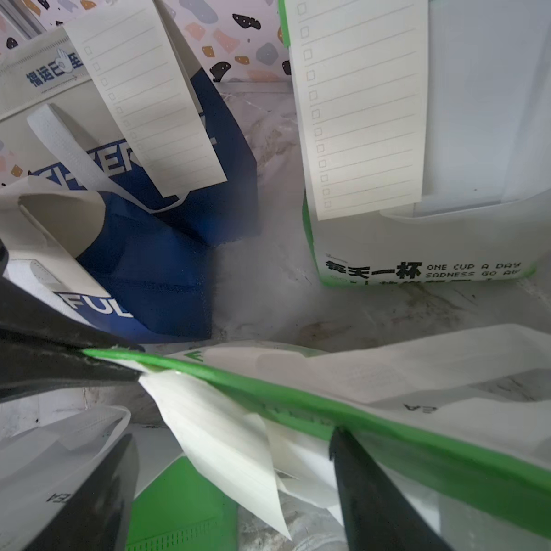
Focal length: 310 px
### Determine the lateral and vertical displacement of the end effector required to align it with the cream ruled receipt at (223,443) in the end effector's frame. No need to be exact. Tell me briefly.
You'd move 6 millimeters left and 22 millimeters down.

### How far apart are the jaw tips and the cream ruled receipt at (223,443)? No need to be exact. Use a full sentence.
From the fingertips, the distance to the cream ruled receipt at (223,443) comes to 29 millimeters.

